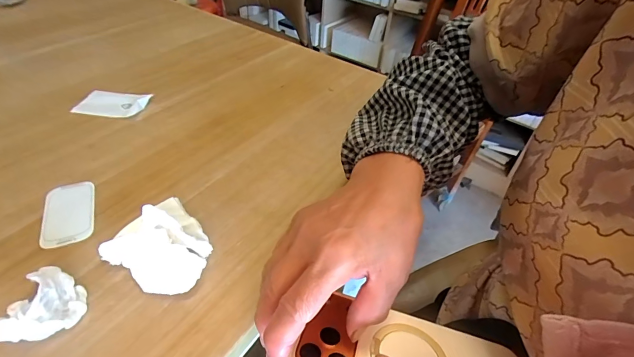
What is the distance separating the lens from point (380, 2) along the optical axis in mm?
1286

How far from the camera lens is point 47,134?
40.4 cm

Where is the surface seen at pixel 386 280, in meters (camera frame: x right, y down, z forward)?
(0.044, 0.064, 0.214)

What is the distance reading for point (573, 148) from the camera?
0.655 feet

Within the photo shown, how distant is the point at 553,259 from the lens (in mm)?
195

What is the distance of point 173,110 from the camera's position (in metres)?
0.461

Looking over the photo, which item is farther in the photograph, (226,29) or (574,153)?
(226,29)

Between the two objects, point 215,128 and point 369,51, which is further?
point 369,51

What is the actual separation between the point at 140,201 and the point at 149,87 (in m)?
0.229

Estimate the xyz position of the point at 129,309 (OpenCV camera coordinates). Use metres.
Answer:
(-0.143, 0.100, 0.258)

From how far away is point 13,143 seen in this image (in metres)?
0.394

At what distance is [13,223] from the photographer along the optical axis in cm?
31.3

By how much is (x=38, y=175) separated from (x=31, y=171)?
0.011 meters

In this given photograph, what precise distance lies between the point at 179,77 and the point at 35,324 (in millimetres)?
396

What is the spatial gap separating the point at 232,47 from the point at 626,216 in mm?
595

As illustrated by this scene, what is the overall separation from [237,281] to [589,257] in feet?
0.785

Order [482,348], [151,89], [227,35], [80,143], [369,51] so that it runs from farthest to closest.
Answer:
[369,51], [227,35], [151,89], [80,143], [482,348]

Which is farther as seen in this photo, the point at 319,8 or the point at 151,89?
the point at 319,8

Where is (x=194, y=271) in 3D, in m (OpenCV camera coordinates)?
(-0.097, 0.074, 0.269)

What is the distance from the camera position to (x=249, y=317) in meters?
0.261

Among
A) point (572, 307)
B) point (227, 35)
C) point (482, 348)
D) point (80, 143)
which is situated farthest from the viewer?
point (227, 35)

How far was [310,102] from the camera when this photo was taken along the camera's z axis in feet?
1.614

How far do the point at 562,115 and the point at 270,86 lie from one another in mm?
388
